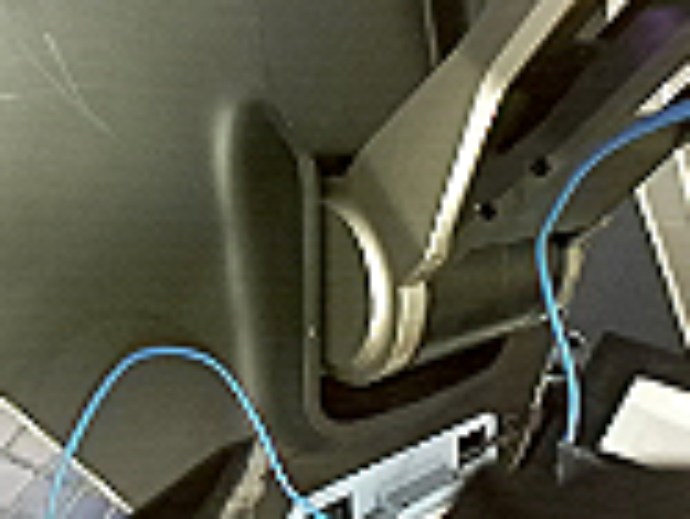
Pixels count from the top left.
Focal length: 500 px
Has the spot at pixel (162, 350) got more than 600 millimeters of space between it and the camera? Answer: No
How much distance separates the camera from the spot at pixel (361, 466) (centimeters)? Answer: Roughly 37.2 centimeters.
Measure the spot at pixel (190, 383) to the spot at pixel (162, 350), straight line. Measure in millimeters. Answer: About 28 millimeters, straight-line.
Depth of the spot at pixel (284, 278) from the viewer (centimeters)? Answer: That's 29.0 centimeters.
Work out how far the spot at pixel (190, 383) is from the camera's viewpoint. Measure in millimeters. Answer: Around 285 millimeters.
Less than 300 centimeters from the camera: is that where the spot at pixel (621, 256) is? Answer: Yes
